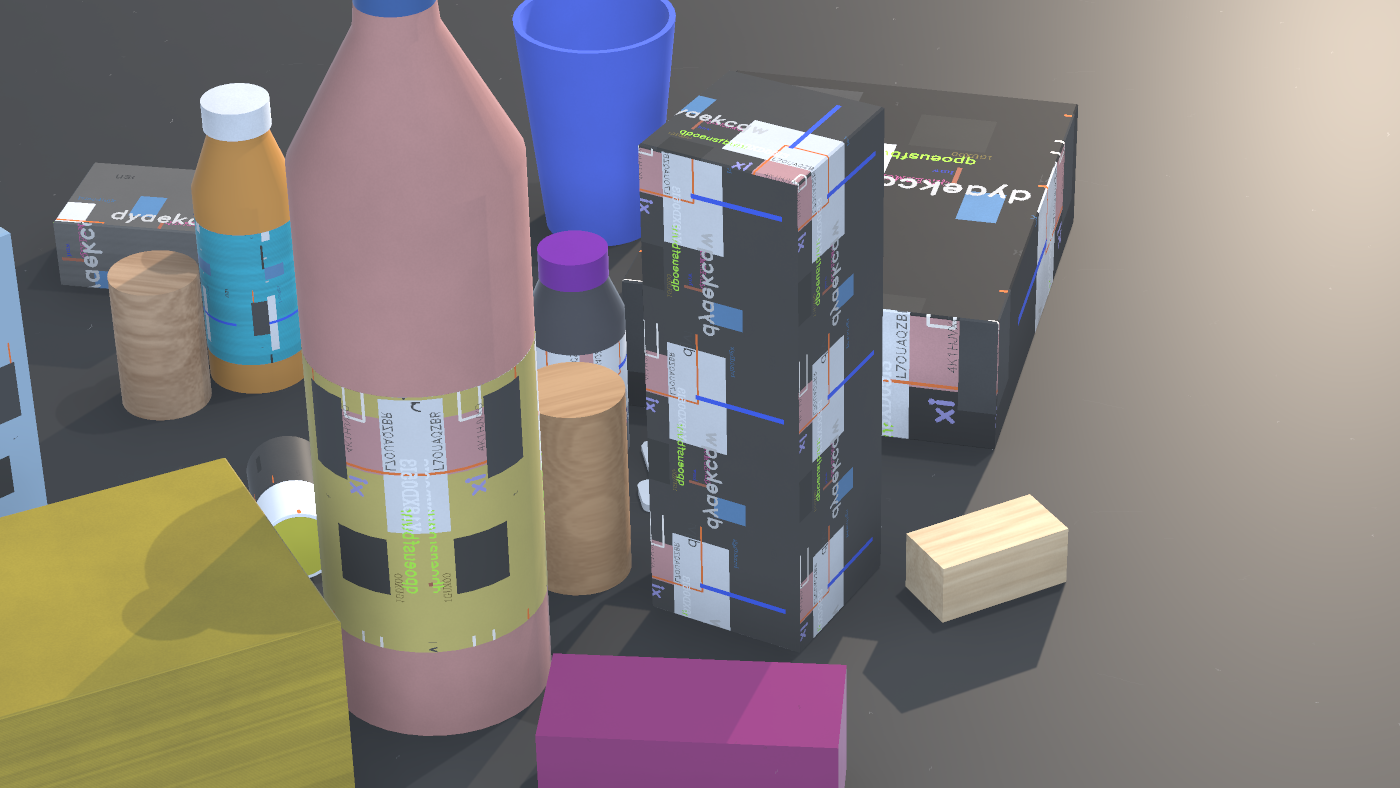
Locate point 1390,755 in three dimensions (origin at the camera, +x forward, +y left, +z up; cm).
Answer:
(139.7, -26.4, -13.8)

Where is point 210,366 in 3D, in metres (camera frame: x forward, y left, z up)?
(1.648, 0.221, 0.012)

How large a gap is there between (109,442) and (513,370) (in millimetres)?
316

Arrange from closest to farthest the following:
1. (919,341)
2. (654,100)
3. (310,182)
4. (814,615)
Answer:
(310,182), (814,615), (919,341), (654,100)

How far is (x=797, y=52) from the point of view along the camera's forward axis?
1916 mm

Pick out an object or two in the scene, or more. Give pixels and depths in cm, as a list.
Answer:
- bottle (245, 245): 159.6 cm
- cup (594, 105): 169.5 cm

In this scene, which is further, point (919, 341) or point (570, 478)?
point (919, 341)

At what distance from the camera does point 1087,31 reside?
1.930m

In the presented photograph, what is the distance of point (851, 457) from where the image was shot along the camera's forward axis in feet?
4.775

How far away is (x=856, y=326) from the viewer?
1.427 meters

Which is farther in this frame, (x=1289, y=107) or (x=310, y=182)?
(x=1289, y=107)

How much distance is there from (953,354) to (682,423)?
17.8 cm

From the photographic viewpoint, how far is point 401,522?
136.7 centimetres

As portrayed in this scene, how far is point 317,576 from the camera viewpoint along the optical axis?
1513 millimetres

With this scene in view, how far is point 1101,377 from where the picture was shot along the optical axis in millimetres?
1634

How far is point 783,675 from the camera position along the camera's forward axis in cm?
136.5

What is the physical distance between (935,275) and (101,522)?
1.305ft

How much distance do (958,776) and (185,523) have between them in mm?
310
